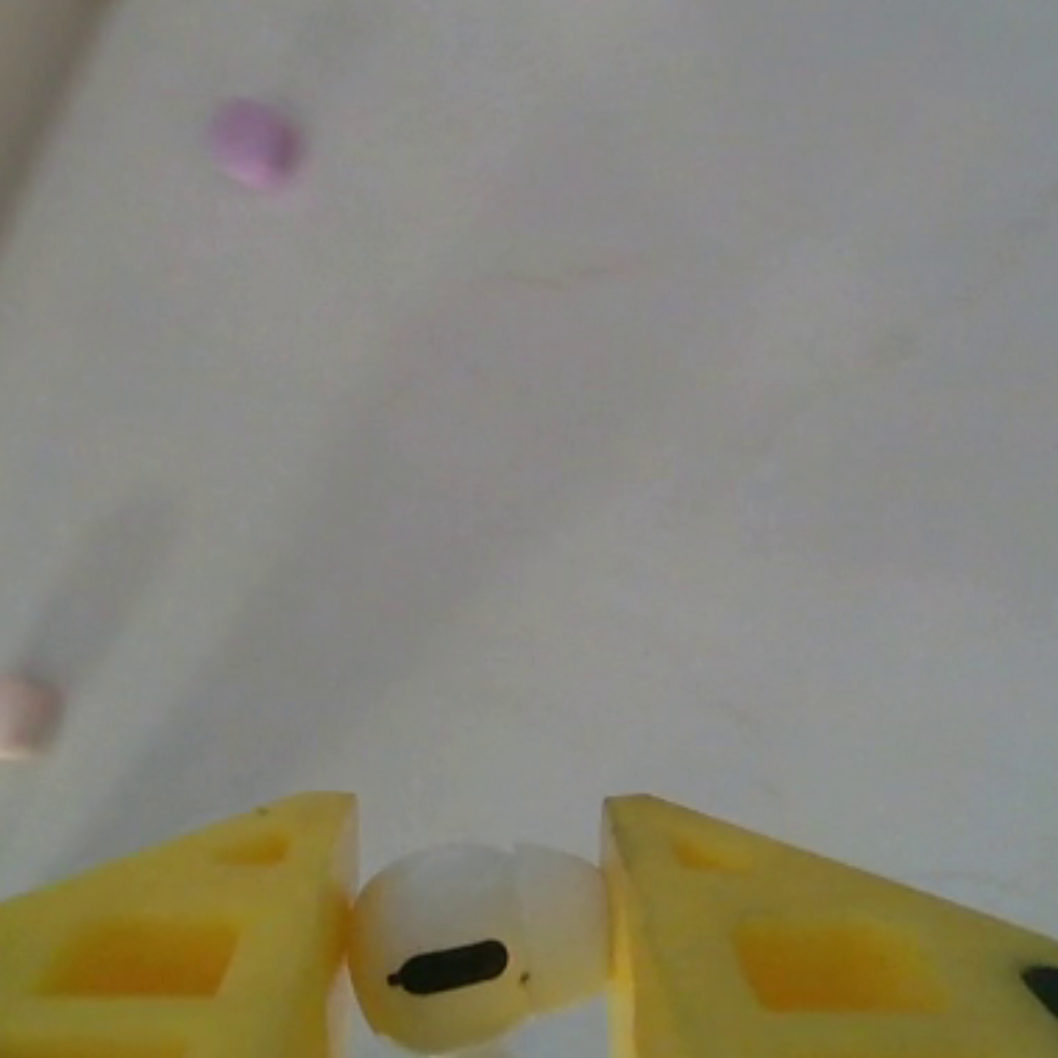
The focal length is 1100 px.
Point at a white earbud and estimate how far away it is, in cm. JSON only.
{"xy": [477, 942], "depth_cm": 8.5}
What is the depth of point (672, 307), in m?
0.445
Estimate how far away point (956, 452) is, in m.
0.367
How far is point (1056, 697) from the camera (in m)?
0.326
